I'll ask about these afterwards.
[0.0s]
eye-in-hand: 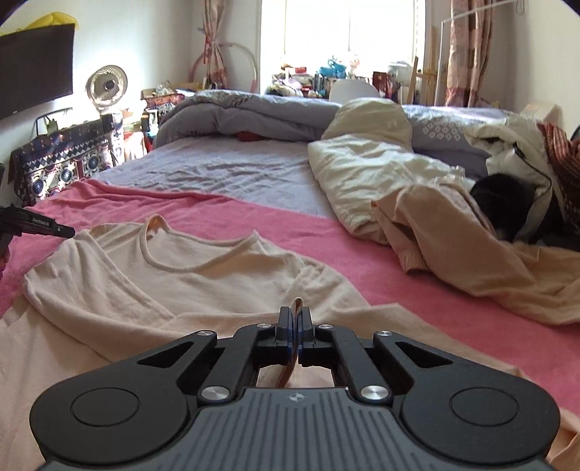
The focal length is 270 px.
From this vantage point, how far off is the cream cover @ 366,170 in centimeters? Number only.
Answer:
48.2
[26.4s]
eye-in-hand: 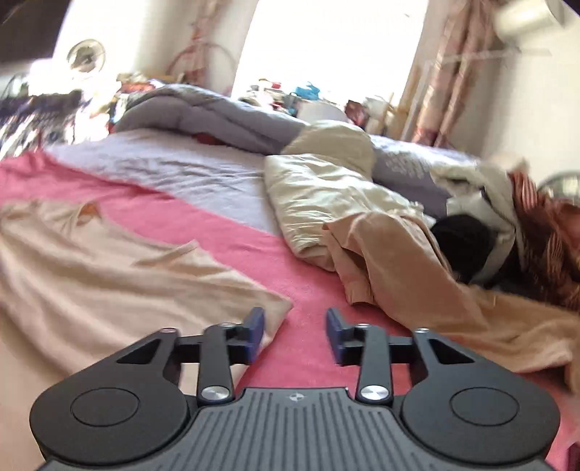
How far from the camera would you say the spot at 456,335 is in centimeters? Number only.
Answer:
27.4
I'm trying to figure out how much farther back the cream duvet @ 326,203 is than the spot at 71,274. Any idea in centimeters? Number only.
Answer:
26.1
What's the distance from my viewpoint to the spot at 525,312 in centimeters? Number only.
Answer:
30.6
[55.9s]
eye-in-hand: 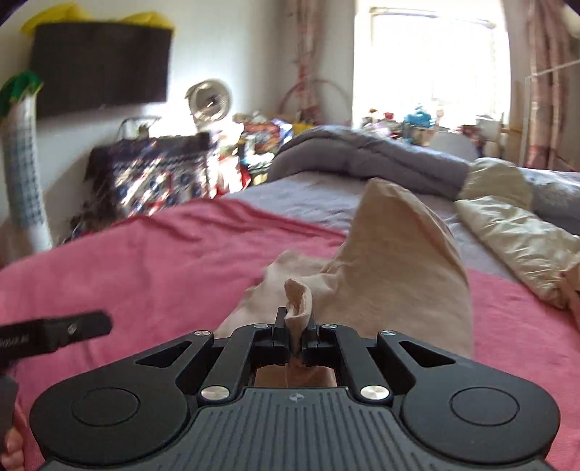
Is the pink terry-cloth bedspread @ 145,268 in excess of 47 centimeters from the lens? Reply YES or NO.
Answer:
NO
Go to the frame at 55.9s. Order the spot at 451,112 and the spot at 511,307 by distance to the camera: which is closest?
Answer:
spot at 511,307
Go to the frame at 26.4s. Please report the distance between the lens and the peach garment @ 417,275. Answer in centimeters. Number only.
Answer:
28.9
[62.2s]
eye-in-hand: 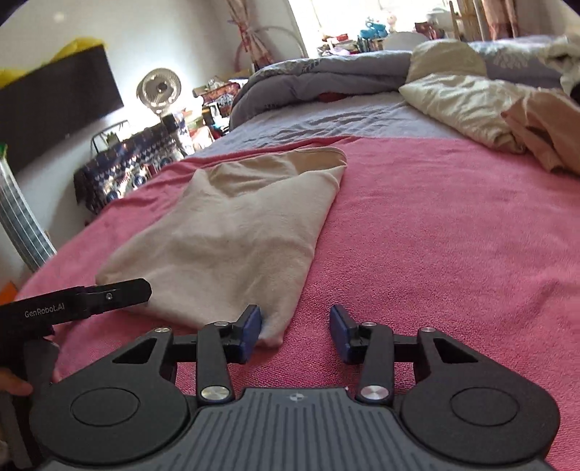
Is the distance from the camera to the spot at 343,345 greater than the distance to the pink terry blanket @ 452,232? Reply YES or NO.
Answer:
NO
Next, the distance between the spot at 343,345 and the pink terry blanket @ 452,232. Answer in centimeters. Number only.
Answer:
13.9
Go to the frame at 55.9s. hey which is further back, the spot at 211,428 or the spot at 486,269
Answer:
spot at 486,269
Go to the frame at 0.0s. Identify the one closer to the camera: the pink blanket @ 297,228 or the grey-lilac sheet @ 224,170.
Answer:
pink blanket
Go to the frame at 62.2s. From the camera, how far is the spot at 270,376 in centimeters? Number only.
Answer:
14.9
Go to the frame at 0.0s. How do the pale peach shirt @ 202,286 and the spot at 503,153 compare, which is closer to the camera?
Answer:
pale peach shirt @ 202,286
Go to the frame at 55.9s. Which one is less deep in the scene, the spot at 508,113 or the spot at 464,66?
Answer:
spot at 508,113
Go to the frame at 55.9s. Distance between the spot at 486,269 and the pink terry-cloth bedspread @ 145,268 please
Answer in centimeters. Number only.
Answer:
54.4
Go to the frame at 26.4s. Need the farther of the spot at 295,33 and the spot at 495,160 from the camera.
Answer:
spot at 295,33
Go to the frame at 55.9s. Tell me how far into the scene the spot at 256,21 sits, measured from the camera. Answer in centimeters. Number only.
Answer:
174.8
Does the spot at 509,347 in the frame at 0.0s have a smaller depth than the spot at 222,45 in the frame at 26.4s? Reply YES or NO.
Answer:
YES
